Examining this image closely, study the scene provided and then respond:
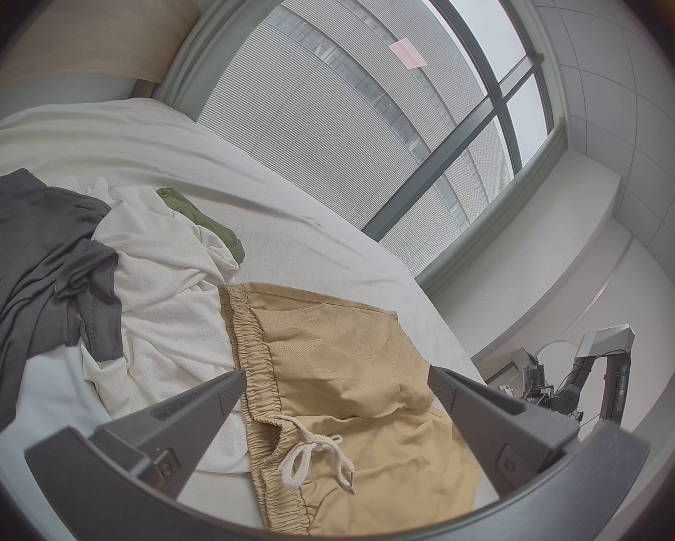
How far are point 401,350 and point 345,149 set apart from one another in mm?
1128

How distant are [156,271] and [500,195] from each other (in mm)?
2219

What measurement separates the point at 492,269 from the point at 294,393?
2.16m

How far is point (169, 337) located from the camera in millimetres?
106

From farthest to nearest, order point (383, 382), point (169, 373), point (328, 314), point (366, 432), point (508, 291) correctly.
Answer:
point (508, 291)
point (328, 314)
point (383, 382)
point (366, 432)
point (169, 373)

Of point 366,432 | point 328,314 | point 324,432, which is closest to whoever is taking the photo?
point 324,432

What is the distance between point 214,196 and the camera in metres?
0.34

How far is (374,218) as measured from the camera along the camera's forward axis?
146.0 centimetres

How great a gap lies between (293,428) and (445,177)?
5.388 ft

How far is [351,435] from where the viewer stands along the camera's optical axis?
18.3 centimetres

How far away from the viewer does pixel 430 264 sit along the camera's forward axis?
1.78 metres

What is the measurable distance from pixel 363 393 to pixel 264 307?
0.16m

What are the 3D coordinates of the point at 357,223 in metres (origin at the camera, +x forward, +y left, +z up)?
(1.436, -0.147, 0.350)

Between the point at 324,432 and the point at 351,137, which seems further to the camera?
the point at 351,137

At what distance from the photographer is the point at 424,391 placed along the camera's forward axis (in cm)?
29.5

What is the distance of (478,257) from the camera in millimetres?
1759

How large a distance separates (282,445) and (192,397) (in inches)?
4.06

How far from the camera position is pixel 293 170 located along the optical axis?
1051mm

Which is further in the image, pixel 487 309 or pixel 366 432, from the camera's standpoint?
pixel 487 309

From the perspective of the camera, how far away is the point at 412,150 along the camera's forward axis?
1.19 meters

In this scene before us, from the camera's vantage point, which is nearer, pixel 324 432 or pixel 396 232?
pixel 324 432

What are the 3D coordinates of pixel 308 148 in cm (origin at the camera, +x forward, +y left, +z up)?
(100.3, 16.0, 69.8)

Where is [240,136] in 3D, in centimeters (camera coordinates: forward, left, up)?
(83.3, 50.6, 70.9)
